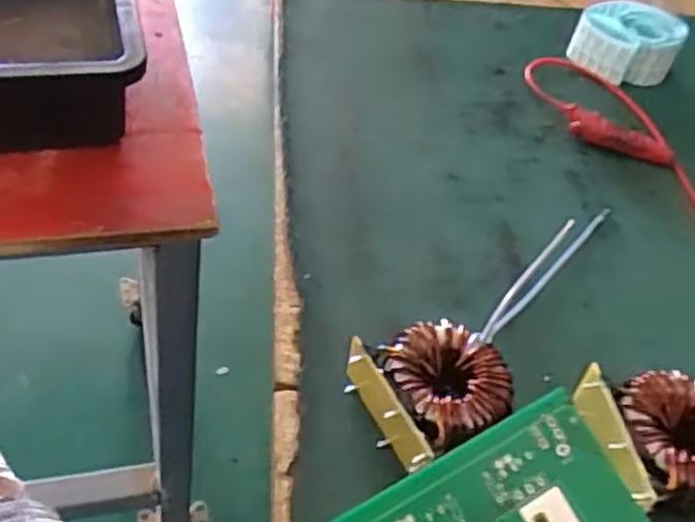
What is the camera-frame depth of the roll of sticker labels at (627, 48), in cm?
69.6
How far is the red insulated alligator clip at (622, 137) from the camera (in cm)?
59.8
